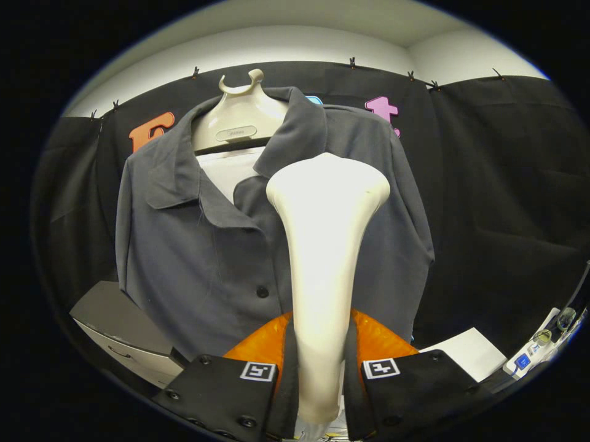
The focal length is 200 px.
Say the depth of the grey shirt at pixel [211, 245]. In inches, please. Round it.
9 inches.
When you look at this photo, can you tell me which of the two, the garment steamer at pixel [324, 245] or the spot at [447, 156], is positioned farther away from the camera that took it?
The spot at [447, 156].
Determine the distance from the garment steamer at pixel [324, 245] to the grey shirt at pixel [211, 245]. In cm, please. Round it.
17 centimeters.
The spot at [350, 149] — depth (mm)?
229 millimeters.
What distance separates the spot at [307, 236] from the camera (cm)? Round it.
12 centimeters.
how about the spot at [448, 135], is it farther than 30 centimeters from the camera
Yes.
